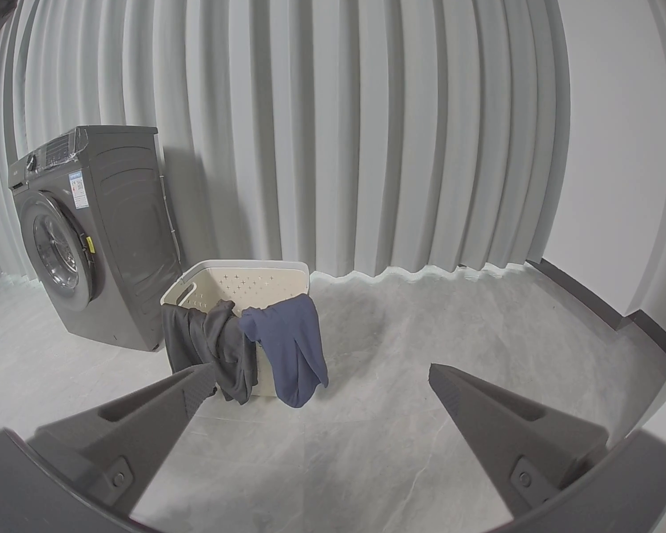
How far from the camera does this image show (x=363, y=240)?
1203 millimetres

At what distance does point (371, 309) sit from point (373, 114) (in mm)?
879

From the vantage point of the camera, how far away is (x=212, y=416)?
0.570 metres

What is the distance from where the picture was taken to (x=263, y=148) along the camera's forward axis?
921 millimetres

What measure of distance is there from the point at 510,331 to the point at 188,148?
5.654ft

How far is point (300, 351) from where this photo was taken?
48.7cm

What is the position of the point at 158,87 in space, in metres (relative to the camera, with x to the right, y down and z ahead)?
(-0.791, -0.813, 0.701)

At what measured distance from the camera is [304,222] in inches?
43.58

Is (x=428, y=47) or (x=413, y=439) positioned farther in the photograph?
(x=428, y=47)

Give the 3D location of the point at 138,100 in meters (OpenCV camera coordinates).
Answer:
(-0.934, -0.797, 0.722)

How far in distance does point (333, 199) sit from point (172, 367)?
0.922m

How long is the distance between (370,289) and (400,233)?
341 mm

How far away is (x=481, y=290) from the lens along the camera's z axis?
3.835 ft

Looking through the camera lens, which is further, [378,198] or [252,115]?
[378,198]

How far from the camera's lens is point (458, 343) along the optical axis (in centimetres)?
84.8

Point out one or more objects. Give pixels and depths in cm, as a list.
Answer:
- basket (241, 286): 73.8 cm

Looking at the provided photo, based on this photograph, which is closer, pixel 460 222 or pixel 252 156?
pixel 252 156

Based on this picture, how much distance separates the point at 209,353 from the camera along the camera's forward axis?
47.0 centimetres
